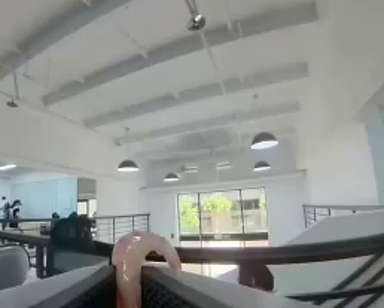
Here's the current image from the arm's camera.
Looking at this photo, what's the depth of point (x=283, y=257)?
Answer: 92 centimetres
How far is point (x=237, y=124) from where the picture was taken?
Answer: 602 centimetres
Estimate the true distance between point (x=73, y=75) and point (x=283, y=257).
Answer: 421 centimetres
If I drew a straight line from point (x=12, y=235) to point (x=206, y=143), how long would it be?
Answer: 546 centimetres
